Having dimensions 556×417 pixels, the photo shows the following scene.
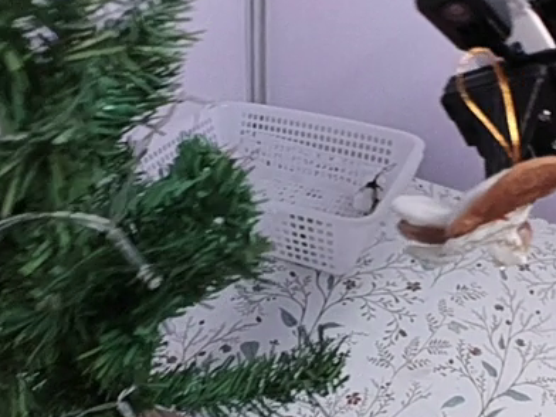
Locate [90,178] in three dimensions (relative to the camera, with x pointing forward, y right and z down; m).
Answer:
(0.151, -0.062, -0.010)

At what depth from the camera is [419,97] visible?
78.2 cm

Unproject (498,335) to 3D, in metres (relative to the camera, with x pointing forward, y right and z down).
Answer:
(0.471, 0.237, 0.136)

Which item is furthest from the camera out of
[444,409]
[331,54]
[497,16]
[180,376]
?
[331,54]

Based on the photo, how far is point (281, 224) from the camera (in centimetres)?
54.1

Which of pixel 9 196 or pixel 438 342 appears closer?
pixel 9 196

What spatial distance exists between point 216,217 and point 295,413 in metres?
0.28

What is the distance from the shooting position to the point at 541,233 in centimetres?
63.6

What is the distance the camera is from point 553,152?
0.795ft

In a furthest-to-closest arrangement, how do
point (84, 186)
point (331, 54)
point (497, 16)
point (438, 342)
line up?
point (331, 54) → point (438, 342) → point (497, 16) → point (84, 186)

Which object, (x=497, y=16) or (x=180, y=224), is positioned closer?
(x=180, y=224)

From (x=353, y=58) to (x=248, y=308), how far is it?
50.7 centimetres

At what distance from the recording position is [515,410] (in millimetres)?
386

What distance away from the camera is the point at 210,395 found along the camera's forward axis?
244 mm

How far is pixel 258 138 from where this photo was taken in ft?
2.51

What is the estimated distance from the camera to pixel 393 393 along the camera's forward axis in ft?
1.36

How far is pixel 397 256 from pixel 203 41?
0.50 metres

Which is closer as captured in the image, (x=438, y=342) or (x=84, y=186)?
(x=84, y=186)

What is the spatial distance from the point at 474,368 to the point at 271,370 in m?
0.29

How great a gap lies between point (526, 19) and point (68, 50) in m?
0.23

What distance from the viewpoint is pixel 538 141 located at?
24.0 cm

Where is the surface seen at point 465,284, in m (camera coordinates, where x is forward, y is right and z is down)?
(0.544, 0.225, 0.090)

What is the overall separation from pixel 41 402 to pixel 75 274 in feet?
0.36
